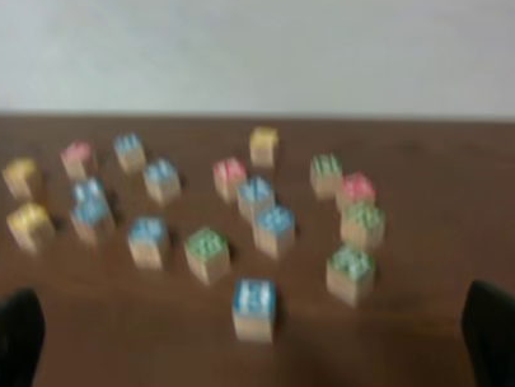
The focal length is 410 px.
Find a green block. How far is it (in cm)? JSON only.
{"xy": [350, 261], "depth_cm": 35.0}
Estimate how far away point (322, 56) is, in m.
0.57
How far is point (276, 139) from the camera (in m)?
0.52
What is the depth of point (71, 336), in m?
0.35
